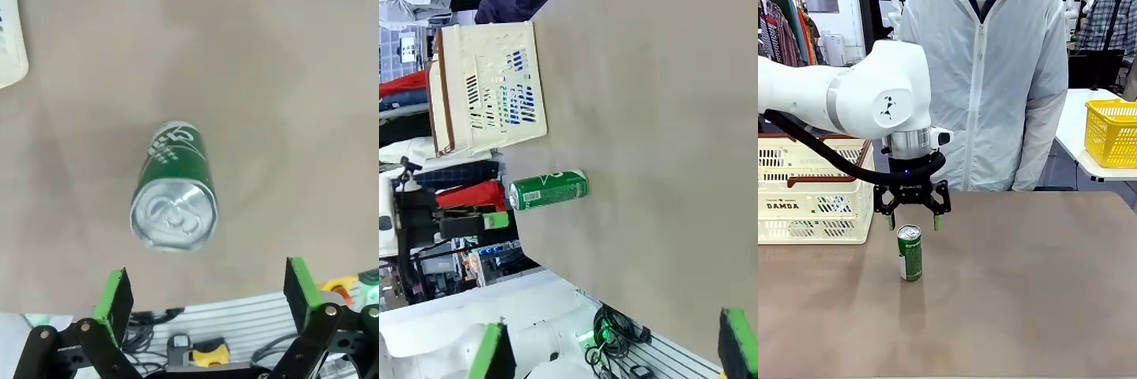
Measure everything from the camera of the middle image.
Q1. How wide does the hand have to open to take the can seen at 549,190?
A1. 0.052m

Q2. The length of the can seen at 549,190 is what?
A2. 0.137m

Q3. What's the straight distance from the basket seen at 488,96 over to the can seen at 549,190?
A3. 0.254m

